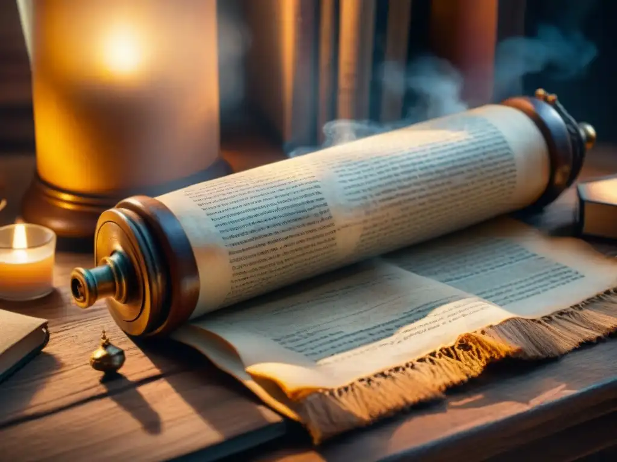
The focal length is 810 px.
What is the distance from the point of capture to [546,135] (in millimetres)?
1030

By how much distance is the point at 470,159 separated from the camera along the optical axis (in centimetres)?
97

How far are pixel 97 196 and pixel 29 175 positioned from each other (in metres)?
0.28

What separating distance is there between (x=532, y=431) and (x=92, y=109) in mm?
598

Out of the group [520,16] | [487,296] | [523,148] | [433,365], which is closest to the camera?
[433,365]

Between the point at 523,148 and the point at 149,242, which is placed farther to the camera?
the point at 523,148

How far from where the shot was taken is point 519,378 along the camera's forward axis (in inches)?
28.6

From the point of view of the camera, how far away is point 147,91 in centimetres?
96

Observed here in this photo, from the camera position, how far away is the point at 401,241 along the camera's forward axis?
932mm

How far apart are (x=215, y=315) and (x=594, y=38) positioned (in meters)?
0.91

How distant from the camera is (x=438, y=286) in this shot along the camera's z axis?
2.85 ft

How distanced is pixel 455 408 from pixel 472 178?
363mm

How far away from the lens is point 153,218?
75cm

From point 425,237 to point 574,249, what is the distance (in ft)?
0.60

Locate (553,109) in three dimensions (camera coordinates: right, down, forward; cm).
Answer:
(32, -16, 106)

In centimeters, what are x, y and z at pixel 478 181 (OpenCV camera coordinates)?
(20, -6, 97)

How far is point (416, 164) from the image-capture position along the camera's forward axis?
0.93 metres

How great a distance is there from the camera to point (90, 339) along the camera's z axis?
0.79m

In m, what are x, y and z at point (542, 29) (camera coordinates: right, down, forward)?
(0.40, -0.34, 1.38)

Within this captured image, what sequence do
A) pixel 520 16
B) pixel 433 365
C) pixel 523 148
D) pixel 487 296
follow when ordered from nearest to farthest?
pixel 433 365 < pixel 487 296 < pixel 523 148 < pixel 520 16

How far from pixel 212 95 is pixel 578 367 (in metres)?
0.56

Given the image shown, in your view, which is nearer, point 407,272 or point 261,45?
point 407,272

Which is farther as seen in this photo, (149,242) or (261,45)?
(261,45)
